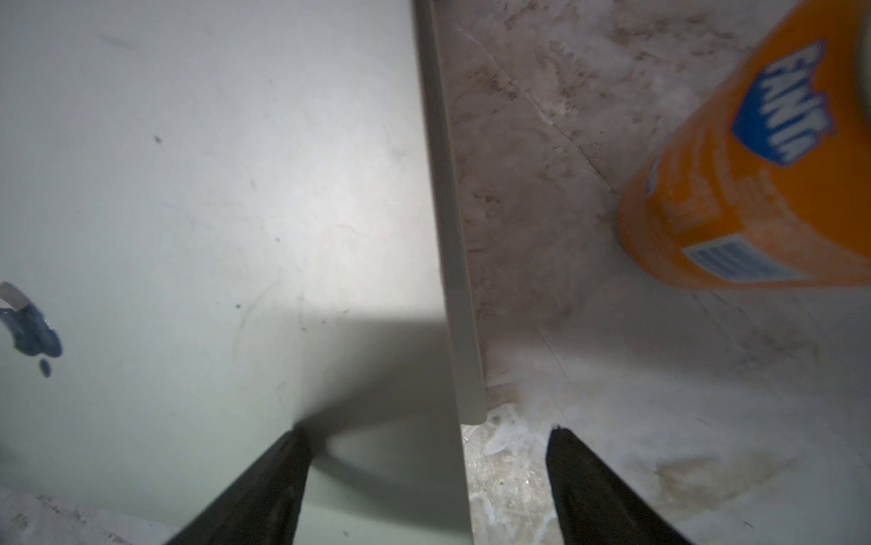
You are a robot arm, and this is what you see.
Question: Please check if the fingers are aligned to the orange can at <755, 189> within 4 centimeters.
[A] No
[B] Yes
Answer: A

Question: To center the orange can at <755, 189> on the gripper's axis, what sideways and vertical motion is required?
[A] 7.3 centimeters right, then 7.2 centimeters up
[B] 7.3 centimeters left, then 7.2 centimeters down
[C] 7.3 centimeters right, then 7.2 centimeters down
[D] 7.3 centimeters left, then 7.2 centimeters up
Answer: A

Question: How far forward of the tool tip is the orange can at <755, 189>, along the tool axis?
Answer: 0.7 centimeters

